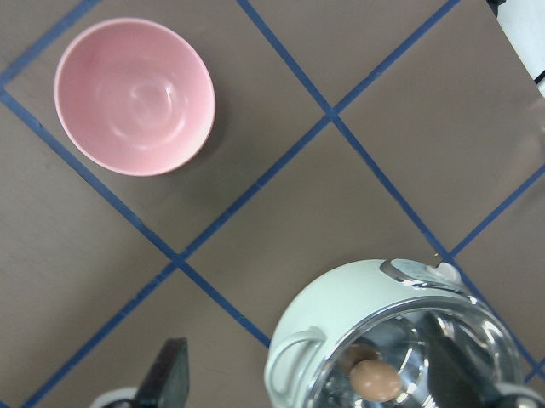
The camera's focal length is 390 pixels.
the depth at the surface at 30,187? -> about 38 centimeters
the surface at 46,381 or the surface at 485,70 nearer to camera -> the surface at 46,381
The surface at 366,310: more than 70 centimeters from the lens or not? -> no
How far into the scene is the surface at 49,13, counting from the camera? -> about 37 centimeters
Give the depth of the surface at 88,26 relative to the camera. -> about 37 centimeters
